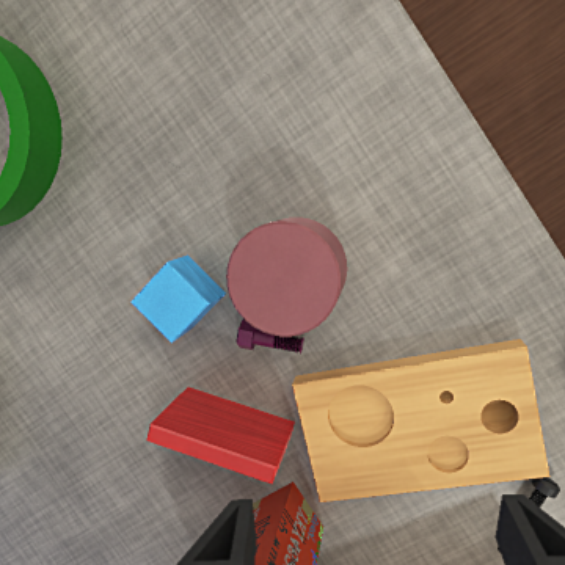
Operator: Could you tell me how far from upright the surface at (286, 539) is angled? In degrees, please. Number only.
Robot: 0
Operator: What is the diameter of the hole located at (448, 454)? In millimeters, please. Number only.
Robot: 18
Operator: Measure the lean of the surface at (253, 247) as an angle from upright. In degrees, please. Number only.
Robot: 90
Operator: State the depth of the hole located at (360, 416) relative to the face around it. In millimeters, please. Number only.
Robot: 4
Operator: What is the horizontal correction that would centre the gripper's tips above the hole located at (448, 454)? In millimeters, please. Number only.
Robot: 64
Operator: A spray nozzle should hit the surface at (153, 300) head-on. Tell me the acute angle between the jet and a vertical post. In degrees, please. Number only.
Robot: 0
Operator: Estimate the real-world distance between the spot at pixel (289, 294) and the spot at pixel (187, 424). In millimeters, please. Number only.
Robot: 75
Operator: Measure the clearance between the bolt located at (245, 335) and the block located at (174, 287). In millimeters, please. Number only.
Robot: 14
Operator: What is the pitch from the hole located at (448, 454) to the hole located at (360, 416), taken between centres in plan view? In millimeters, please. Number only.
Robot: 42
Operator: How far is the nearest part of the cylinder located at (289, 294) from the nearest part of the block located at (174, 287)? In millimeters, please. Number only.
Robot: 14
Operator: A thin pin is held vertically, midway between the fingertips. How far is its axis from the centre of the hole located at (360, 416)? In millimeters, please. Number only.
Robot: 42
